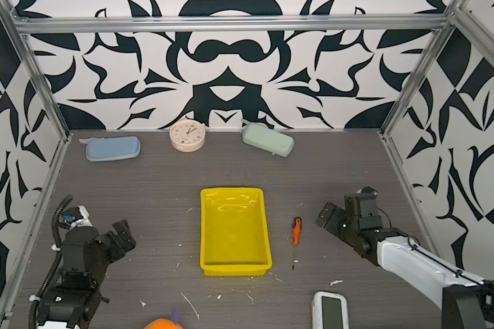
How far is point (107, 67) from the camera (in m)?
1.083
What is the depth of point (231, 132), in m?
1.240
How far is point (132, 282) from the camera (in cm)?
89.2
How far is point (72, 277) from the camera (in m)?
0.593
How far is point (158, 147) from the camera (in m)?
1.190
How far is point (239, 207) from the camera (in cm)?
104.3
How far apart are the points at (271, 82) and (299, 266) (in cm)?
59.1
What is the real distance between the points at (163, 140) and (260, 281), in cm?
57.5
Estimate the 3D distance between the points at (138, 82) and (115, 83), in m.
0.079
